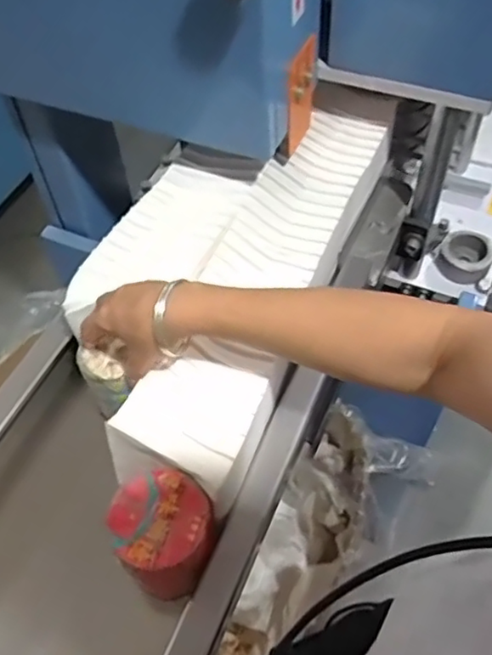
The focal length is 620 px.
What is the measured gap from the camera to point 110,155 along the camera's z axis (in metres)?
1.019

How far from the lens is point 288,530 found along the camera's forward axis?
85.3 cm

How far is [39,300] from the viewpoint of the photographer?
1033mm

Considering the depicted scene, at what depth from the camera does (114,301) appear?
0.553 m

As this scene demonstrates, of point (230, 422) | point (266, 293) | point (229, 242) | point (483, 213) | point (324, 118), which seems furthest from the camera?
point (483, 213)

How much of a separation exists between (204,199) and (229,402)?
26.7 cm

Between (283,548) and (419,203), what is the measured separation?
1.653 ft

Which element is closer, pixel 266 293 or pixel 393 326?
pixel 393 326

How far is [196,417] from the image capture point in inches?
21.99

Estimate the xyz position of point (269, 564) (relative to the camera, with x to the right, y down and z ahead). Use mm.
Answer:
(31, 310, 837)

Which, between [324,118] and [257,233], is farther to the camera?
[324,118]

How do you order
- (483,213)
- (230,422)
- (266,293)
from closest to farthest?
(266,293) → (230,422) → (483,213)

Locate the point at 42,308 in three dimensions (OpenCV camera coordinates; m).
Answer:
(-0.331, -0.031, 1.020)

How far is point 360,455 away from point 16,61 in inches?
26.06

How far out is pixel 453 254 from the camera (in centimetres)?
96.1

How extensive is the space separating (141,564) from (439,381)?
10.83 inches

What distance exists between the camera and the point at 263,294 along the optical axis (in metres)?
0.501

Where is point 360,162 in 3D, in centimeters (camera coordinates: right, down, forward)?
(13.8, -19.8, 73.6)

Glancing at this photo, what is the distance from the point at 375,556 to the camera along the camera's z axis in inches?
30.72

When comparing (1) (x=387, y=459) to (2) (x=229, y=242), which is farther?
(1) (x=387, y=459)

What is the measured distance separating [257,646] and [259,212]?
0.560 metres

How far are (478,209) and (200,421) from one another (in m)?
0.699

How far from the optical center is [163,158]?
1.106 m
